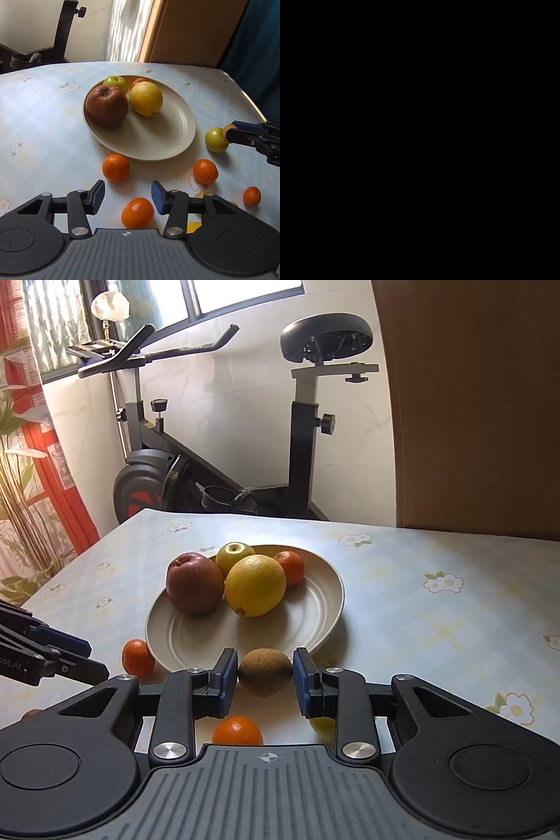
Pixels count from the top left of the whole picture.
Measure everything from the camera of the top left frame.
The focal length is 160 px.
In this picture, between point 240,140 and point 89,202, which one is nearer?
point 89,202

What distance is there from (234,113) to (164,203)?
1.291 feet

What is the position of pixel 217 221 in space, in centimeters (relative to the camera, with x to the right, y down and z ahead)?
(3.7, 3.8, 6.3)

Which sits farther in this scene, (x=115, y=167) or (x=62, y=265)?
(x=115, y=167)

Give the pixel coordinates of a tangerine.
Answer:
(138, 81)

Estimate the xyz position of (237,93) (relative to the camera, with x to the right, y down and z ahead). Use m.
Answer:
(0.343, -0.163, 0.473)

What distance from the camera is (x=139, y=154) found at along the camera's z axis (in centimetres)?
24.0

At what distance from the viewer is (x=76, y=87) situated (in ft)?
0.996

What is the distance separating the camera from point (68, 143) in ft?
0.746

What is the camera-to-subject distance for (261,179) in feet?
0.920

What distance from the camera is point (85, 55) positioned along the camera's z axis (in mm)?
939

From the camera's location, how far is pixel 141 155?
9.38 inches

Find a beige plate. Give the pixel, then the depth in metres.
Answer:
(152,138), 0.266 metres

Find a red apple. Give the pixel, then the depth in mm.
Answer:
(106, 106), 215 mm

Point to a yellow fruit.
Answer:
(194, 227)

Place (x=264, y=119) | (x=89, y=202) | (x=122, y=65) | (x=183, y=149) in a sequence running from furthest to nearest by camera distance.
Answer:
1. (x=264, y=119)
2. (x=122, y=65)
3. (x=183, y=149)
4. (x=89, y=202)

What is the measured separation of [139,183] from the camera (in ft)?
0.720

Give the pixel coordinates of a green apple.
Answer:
[115,83]

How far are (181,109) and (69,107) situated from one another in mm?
212

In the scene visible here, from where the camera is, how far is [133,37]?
1.802ft

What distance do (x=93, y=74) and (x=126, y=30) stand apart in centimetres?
42.5

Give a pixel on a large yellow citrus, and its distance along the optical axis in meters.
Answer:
[146,98], 0.246 meters

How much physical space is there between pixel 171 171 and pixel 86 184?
0.420 feet
